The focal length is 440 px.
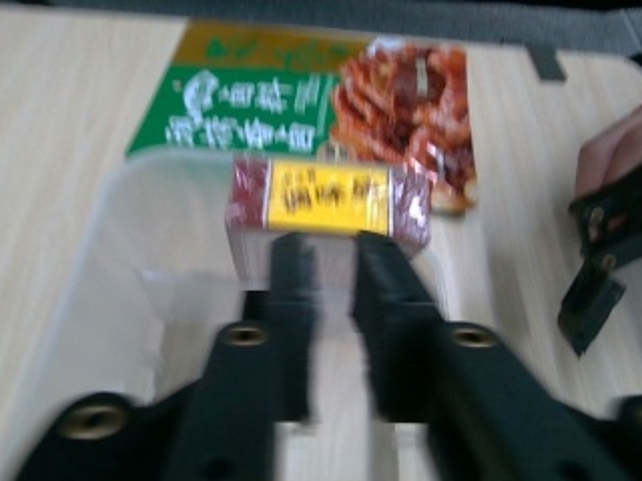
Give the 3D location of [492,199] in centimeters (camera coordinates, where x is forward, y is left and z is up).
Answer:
(29.3, -11.2, 2.7)

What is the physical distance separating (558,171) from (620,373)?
0.14 m

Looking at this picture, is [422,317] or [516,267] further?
[516,267]

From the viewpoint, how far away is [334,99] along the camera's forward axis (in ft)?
1.03

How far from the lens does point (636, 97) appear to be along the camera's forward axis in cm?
36.1

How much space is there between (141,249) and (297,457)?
0.399ft

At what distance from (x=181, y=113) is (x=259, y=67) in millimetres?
72

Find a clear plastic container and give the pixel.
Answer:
(117, 211)

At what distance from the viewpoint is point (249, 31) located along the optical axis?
0.35 meters

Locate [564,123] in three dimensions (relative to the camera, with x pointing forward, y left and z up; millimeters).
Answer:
(337, -182, 88)

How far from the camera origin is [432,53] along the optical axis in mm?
353

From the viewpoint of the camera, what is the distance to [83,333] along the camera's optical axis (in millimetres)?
151

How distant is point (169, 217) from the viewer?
20.2 centimetres

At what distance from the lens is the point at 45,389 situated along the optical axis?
13.1cm

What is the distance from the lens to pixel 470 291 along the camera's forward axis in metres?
0.26

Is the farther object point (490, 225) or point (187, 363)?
point (490, 225)

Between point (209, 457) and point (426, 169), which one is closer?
point (209, 457)
